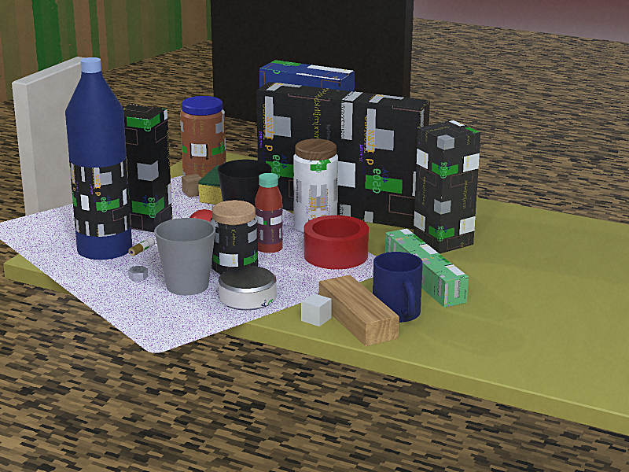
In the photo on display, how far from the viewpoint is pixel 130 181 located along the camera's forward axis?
1.922m

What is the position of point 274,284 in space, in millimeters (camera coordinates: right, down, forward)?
(-58, 70, 1704)

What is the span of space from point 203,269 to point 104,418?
115.2 cm

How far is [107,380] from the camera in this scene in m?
2.919

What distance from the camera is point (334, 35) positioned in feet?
14.638

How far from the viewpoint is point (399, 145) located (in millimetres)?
1912

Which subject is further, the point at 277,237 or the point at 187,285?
the point at 277,237

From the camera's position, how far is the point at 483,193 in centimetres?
406.5

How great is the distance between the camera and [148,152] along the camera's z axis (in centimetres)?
188.7

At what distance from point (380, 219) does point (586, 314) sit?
1.398ft

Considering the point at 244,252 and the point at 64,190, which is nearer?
the point at 244,252

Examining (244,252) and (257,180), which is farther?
(257,180)

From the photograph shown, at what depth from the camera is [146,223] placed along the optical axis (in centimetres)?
194.2

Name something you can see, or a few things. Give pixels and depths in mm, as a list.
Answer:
- box (148, 166): 1898 mm

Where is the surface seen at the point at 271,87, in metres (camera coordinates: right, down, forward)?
(-0.072, -0.250, 1.979)

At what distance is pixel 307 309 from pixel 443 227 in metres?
0.318

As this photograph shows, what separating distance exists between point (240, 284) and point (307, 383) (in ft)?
4.125

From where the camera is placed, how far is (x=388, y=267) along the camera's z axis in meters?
1.699
